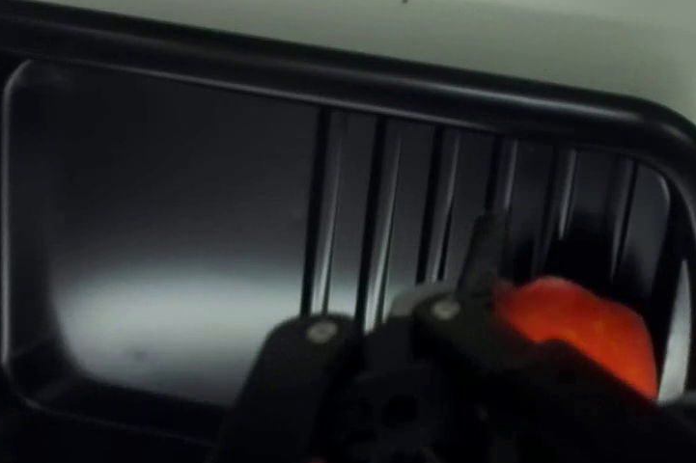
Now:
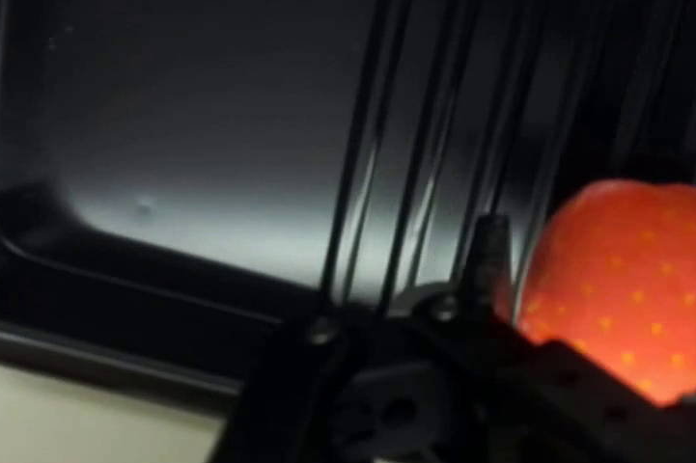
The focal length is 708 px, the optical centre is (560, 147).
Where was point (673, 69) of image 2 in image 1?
[576, 207]
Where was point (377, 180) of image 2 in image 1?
hidden
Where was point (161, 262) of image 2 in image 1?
[156, 403]
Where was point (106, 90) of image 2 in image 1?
[97, 261]
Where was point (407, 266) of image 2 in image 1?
hidden
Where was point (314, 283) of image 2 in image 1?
hidden
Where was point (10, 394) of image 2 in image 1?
out of view
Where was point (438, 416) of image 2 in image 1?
on the gripper
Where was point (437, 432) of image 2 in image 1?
on the gripper
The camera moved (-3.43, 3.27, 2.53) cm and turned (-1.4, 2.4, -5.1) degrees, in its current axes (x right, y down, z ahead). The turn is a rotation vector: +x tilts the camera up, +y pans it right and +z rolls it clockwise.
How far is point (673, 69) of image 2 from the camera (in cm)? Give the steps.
Same point in image 1: (576, 207)
Lens distortion: small
Corrected for the turn = (576, 207) rotated by (1.4, -2.4, 5.1) degrees = (542, 189)
Disparity in x = 542 - 673 = -131 px
Pixels from centre = 542 - 560 = -18 px
Depth = (focal length * move right - pixels from centre * move ahead) / disparity = (708 * (-3.43) - (-18) * 2.53) / (-131) = (-2428.44 - (-45.54)) / (-131) = -2382.9 / (-131) = 18.2 cm
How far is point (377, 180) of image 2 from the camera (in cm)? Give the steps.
Same point in image 1: hidden, so can't triangulate
Estimated depth: about 19.5 cm
